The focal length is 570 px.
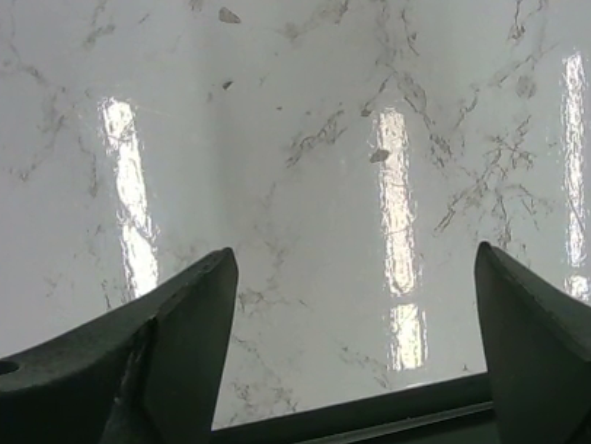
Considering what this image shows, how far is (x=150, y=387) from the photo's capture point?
9.3 centimetres

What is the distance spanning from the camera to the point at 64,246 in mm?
293

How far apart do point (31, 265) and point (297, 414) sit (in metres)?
0.16

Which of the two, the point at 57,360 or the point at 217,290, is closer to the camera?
the point at 57,360

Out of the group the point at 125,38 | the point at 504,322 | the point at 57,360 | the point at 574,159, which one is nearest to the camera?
the point at 57,360

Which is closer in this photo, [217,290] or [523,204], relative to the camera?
[217,290]

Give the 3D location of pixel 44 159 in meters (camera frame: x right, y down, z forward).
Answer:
(-0.118, -0.030, 0.283)

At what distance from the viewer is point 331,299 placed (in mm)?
317

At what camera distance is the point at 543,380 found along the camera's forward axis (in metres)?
0.09

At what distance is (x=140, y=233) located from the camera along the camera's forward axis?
0.30 metres

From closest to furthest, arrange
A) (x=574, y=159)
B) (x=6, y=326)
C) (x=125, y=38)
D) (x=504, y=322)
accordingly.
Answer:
(x=504, y=322) < (x=125, y=38) < (x=6, y=326) < (x=574, y=159)

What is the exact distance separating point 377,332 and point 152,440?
0.24 m

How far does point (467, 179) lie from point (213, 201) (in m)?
0.14

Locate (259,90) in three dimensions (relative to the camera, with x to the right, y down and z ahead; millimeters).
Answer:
(-18, -66, 288)

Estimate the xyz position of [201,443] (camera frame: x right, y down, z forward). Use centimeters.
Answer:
(-1.9, 4.6, 12.3)

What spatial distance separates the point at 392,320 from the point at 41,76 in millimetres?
218

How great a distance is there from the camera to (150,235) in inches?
11.68

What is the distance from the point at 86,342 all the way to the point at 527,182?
284mm

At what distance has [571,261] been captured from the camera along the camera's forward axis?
1.089 feet

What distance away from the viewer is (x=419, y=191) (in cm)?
31.0

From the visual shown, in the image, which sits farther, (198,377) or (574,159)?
(574,159)

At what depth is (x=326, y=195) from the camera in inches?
11.97

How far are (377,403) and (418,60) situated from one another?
0.20 m
